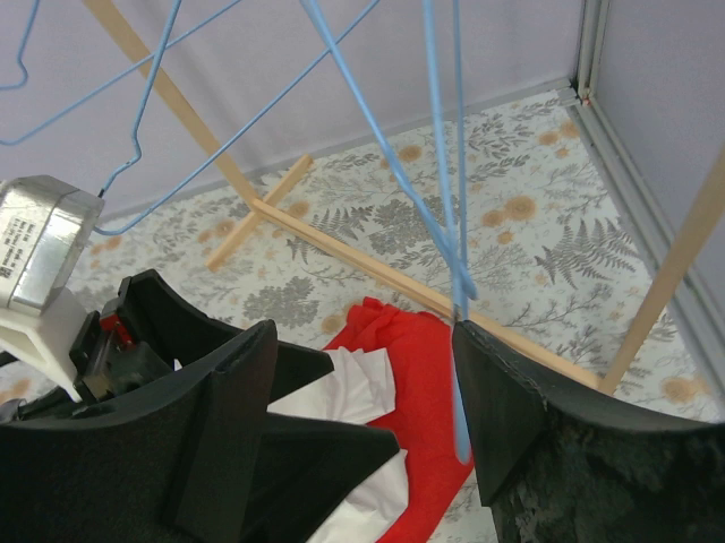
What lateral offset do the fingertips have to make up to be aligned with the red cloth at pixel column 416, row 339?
I'd say 6.3 cm right.
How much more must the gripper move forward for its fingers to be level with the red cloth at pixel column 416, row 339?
Approximately 21.8 cm.
